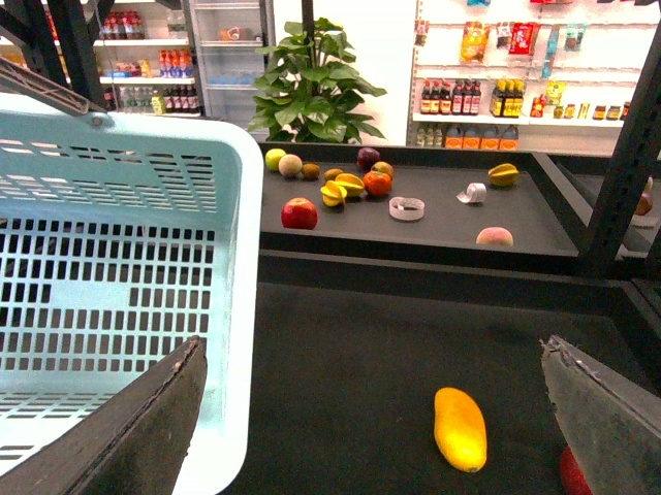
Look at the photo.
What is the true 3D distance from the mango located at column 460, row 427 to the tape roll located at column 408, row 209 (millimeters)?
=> 722 mm.
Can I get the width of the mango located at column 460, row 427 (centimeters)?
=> 6.5 cm.
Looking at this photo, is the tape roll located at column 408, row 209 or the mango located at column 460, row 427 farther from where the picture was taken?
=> The tape roll.
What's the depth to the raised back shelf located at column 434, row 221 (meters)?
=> 1.121 m.
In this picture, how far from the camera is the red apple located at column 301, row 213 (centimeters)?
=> 104.4 cm.
